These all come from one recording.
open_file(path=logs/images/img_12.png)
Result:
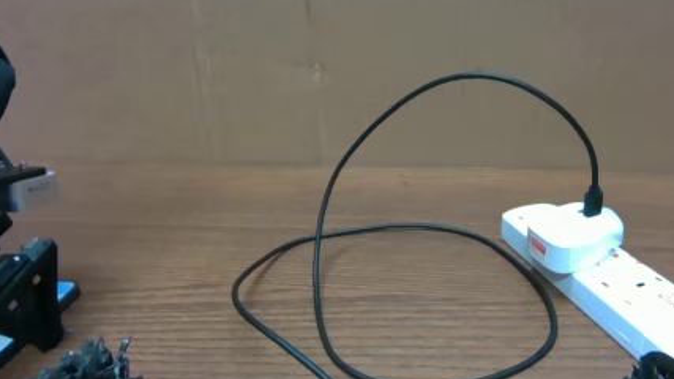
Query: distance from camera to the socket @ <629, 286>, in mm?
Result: 344 mm.
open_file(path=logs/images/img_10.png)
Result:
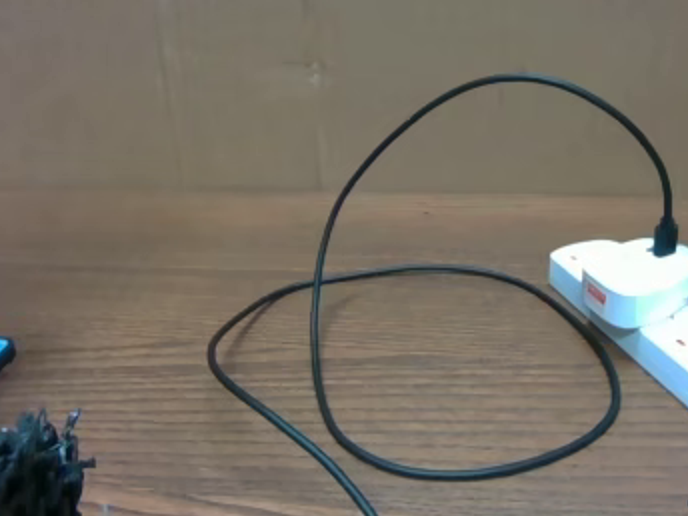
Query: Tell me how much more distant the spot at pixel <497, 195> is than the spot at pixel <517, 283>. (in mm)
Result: 142 mm.
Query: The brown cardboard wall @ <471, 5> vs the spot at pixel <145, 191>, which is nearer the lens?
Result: The brown cardboard wall @ <471, 5>.
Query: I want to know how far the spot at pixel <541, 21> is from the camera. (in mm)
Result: 536 mm.
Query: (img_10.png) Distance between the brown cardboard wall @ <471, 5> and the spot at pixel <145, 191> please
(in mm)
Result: 380 mm.
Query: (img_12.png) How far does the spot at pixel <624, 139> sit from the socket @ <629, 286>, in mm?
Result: 280 mm.
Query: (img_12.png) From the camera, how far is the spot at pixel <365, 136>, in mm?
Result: 571 mm.
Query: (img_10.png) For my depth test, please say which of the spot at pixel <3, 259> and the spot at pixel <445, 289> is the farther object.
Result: The spot at pixel <3, 259>.
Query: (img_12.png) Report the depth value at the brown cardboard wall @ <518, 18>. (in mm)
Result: 534 mm.
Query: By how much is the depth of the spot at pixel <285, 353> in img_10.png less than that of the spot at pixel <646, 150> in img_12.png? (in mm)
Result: 134 mm.
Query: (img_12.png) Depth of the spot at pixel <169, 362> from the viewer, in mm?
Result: 363 mm.
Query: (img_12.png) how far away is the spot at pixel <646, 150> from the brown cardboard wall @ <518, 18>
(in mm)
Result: 216 mm.
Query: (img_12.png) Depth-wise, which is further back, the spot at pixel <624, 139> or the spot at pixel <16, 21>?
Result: The spot at pixel <16, 21>.
